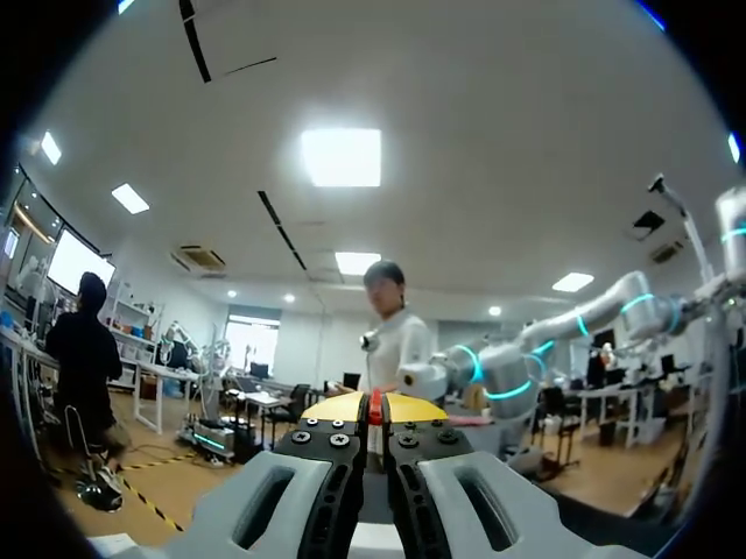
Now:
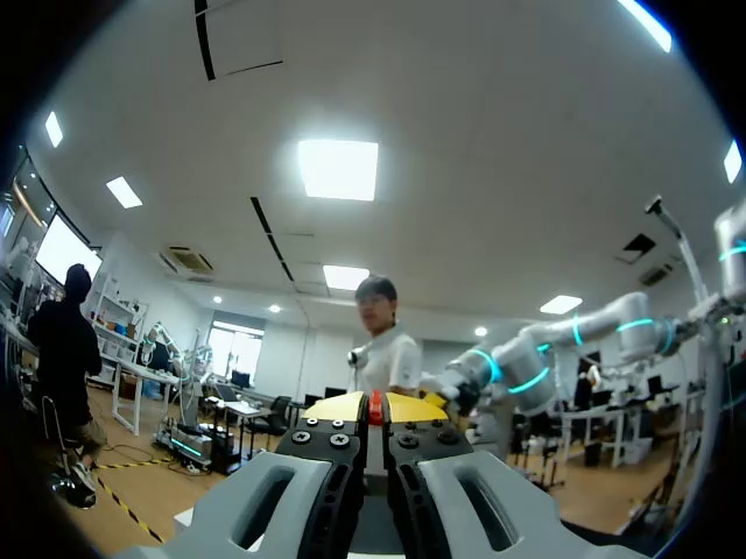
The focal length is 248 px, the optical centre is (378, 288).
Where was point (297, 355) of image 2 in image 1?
[314, 342]
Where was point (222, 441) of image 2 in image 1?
[244, 433]
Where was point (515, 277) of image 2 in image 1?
[526, 256]
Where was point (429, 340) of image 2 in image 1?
[443, 321]
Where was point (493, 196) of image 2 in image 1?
[498, 175]
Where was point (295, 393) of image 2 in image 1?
[314, 380]
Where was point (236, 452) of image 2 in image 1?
[258, 442]
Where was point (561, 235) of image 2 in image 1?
[569, 213]
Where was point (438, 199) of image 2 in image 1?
[444, 181]
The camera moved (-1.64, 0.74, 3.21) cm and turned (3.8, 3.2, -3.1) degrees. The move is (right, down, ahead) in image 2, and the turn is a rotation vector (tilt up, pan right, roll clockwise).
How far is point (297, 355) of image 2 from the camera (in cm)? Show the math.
Match in image 1: (314, 342)
Lens distortion: small
Corrected for the turn = (314, 342) rotated by (-3.8, -3.2, 3.1) degrees = (294, 356)
Shift in x = 294 - 297 = -3 px, too small to triangulate
Estimated depth ≈ 472.4 cm
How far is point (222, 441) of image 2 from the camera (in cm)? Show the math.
Match in image 1: (244, 433)
Lens distortion: too large to triangulate
Estimated depth ≈ 177.9 cm
